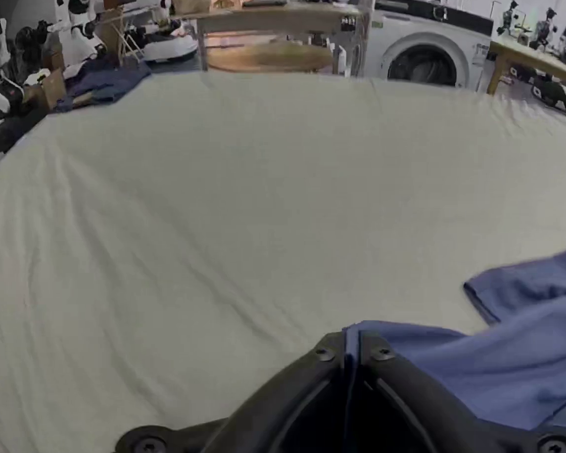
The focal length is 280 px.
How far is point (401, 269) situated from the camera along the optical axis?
272 millimetres

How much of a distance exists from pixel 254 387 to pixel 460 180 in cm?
39.9

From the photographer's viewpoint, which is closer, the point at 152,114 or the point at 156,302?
the point at 156,302

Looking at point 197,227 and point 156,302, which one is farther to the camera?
point 197,227

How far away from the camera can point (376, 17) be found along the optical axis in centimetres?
90.3

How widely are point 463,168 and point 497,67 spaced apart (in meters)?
1.141

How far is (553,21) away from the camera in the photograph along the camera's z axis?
2227 millimetres

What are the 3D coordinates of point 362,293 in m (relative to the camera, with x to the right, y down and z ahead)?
(0.074, 0.065, 0.257)

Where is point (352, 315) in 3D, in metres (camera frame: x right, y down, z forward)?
(0.060, 0.081, 0.243)

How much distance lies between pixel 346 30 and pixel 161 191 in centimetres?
133.2

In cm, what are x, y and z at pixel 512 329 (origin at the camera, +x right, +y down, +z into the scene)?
(16.3, 8.1, 15.0)

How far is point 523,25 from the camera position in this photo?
331.5 cm

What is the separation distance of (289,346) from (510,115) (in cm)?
84.4

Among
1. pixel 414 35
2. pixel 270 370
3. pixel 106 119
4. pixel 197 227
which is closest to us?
pixel 270 370

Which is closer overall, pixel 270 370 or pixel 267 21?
pixel 270 370

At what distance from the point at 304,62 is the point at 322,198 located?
1.268m

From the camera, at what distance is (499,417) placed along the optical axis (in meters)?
0.117

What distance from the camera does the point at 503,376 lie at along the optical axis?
0.135 metres

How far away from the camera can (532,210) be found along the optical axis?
318 millimetres

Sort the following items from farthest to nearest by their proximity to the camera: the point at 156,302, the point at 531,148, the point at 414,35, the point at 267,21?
the point at 267,21, the point at 414,35, the point at 531,148, the point at 156,302

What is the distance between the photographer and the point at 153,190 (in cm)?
37.4

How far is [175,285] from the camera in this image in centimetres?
27.2

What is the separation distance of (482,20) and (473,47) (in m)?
0.142
